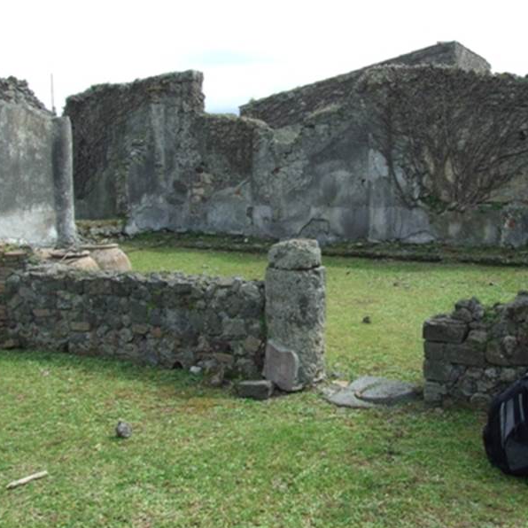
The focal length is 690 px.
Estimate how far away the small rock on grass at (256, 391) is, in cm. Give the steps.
Endpoints: (235, 389), (273, 389)
Physical size ≈ 30.3 cm
Size in pixels = 273 - 235 = 38 px
Depth = focal length · physical size / size in pixels = 690 · 30.3 / 38 = 550.2 cm
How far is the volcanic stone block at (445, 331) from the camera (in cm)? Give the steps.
Endpoints: (422, 328), (467, 332)
Physical size ≈ 32.8 cm
Size in pixels = √((467 - 422)² + (332 - 328)²) = 45 px
Depth = focal length · physical size / size in pixels = 690 · 32.8 / 45 = 502.9 cm
